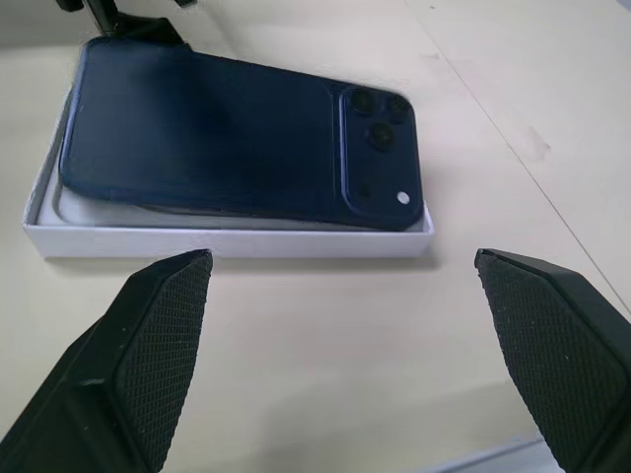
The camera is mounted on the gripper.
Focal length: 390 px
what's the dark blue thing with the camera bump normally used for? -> calls, apps and photos
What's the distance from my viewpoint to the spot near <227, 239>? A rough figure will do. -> 7 inches.
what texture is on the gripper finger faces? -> They have a fine ribbed or grid-like texture.
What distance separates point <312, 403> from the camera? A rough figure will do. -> 6 inches.
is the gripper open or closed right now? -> open
